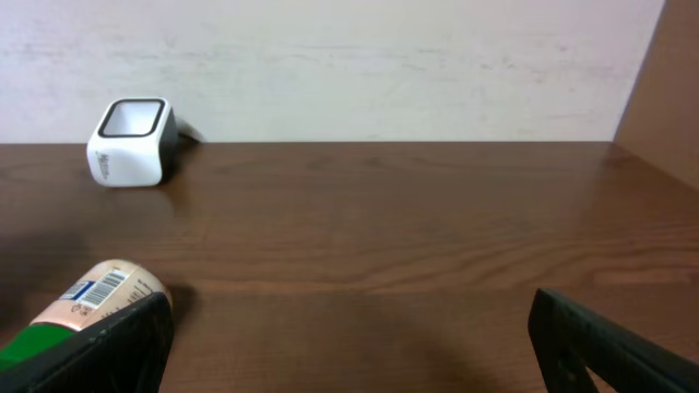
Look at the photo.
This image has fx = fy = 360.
- What is the camera-relative position of the barcode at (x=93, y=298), in millimeters, with the axes x right, y up, z backward?
= (-159, -65, -221)
- From the spot where the gripper fingertips meet, where is the bottle? I want three numbers in millimeters, along the camera axes x right, y up, z backward.
= (-153, -23, -140)
